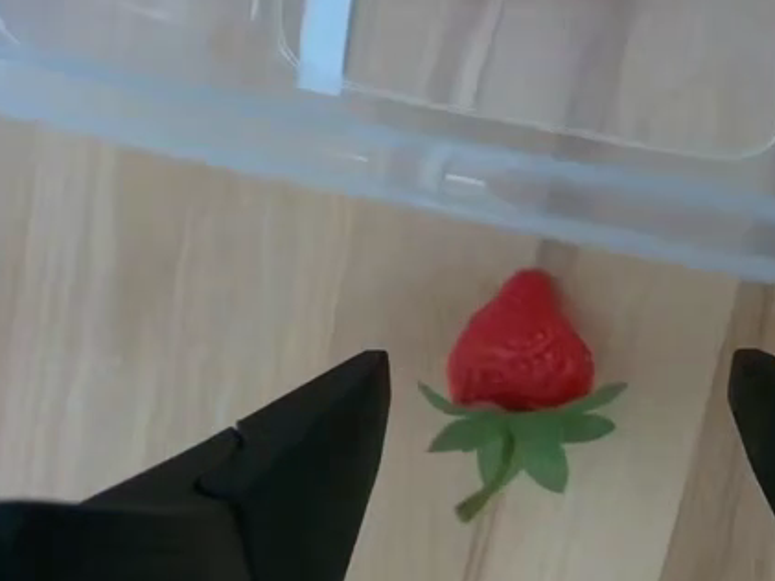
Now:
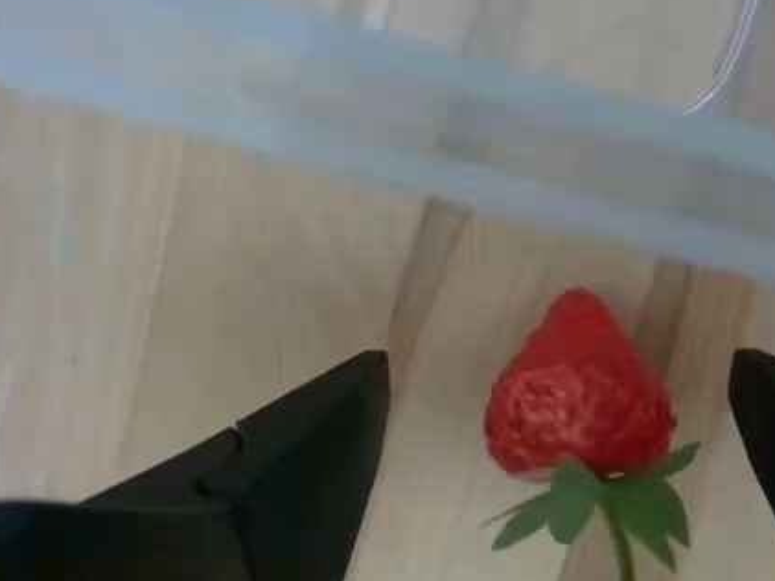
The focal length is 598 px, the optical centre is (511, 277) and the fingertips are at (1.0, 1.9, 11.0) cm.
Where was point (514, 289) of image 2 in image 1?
[618, 307]
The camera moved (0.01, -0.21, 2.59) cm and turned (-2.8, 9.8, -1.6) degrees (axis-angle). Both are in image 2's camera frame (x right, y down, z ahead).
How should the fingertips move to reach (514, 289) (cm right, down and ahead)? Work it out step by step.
In image 1: (618, 307)
Lens distortion: small, but the parallax is too slight for a reliable depth
Depth ≈ 11.7 cm
Right of the camera = (x - centre x) · depth / focal length = (514 - 511) · 11.7 / 598 = 0.1 cm
Down from the camera = (y - centre y) · depth / focal length = (289 - 277) · 11.7 / 598 = 0.2 cm
From the fingertips = (right, down, depth) - fingertips = (0.1, 0.2, 11.7) - (1.0, 1.9, 11.0) = (-0.9, -1.7, 0.7) cm
If I closed now, would that point be between the fingertips? maybe
